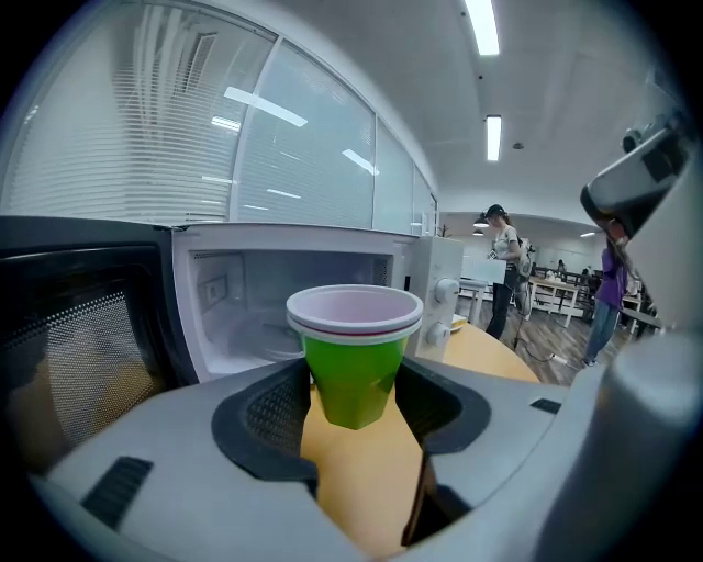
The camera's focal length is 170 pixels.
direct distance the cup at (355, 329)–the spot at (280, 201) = 91 cm
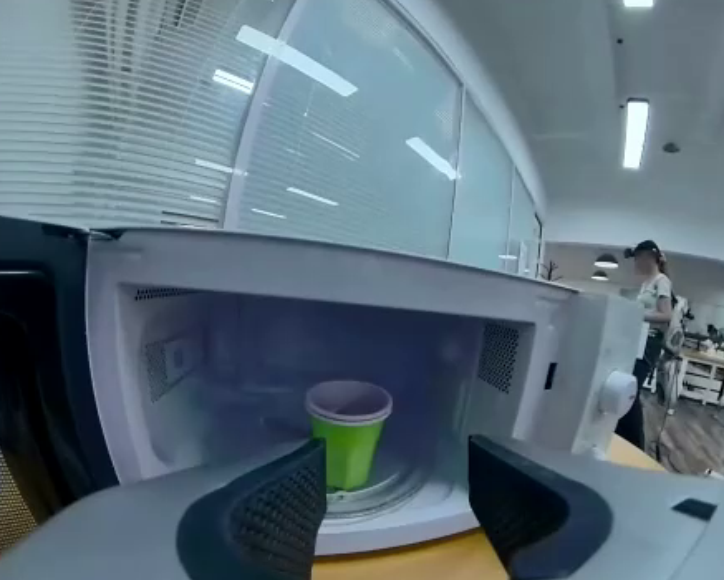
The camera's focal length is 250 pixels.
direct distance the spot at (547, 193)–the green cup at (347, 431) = 513 cm
